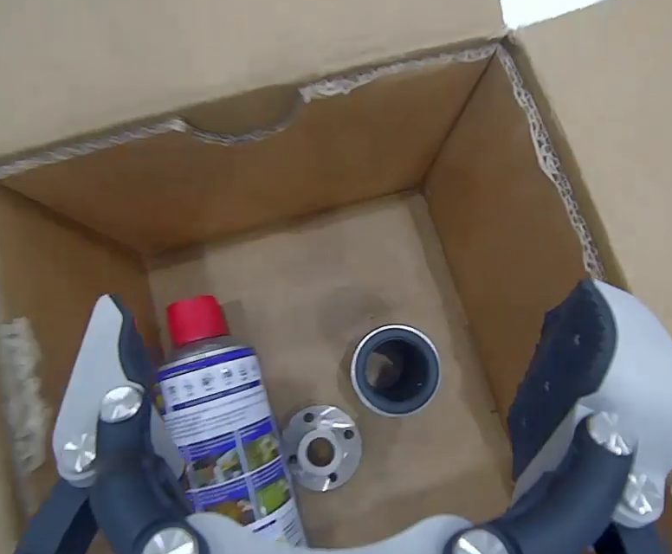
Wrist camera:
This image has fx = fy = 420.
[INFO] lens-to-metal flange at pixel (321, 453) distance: 28 centimetres.
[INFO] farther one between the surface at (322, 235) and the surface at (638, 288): The surface at (322, 235).
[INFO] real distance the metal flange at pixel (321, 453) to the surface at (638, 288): 22 centimetres.
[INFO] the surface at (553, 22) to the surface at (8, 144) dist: 23 centimetres.
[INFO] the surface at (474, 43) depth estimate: 17 centimetres.
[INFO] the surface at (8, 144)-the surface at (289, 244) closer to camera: The surface at (8, 144).
